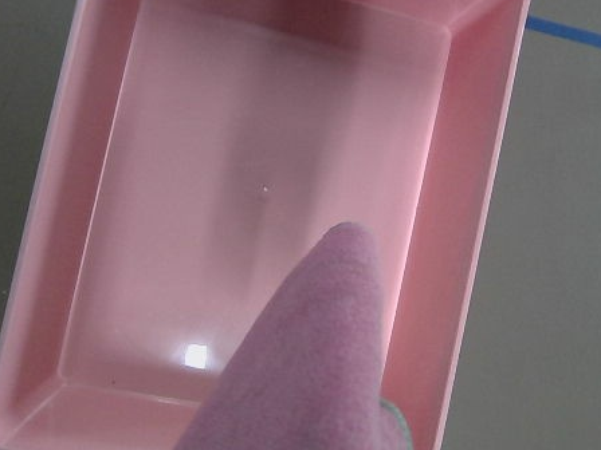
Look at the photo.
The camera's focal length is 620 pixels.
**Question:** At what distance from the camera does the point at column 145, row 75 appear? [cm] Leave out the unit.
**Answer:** 43.1

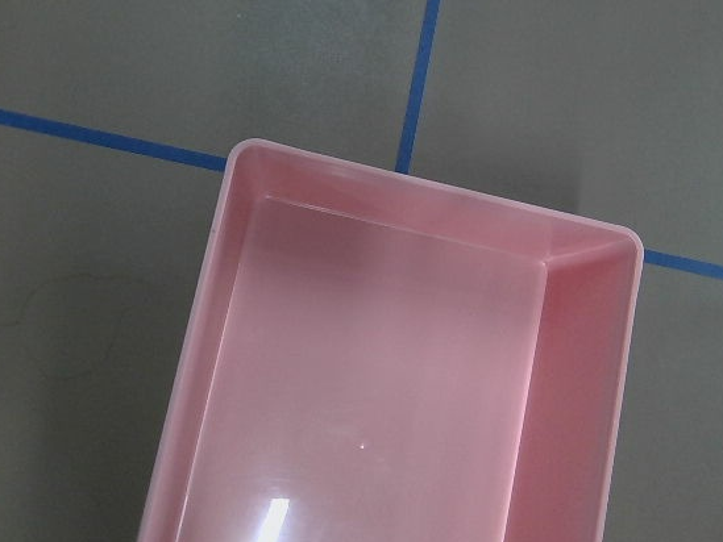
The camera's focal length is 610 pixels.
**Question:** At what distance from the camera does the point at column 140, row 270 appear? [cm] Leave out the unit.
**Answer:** 41.3

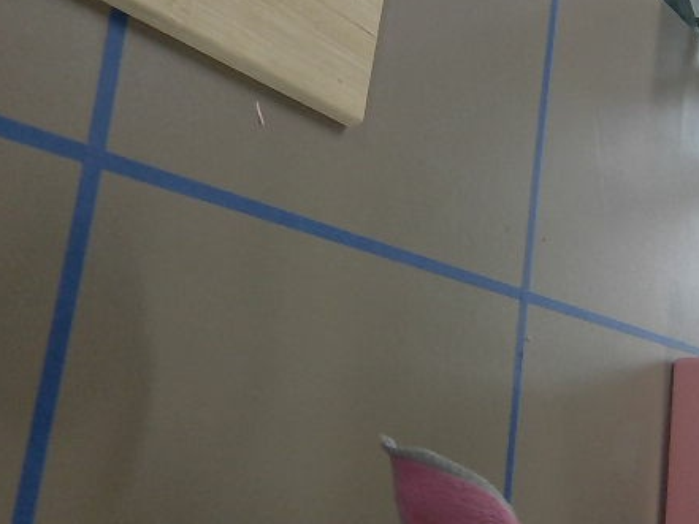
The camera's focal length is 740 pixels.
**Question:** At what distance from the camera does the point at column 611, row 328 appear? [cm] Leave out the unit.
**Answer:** 74.3

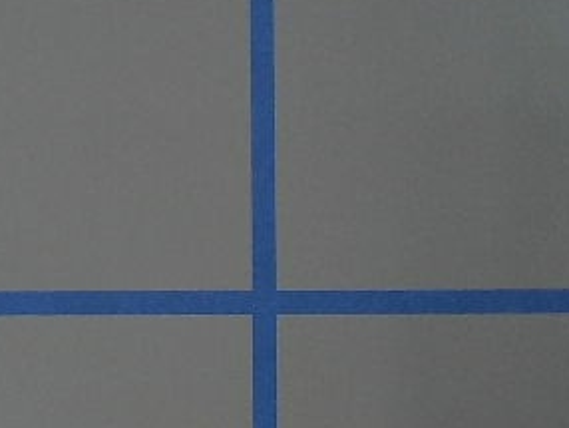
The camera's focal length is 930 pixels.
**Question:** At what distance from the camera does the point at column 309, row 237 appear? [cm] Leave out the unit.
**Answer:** 38.8

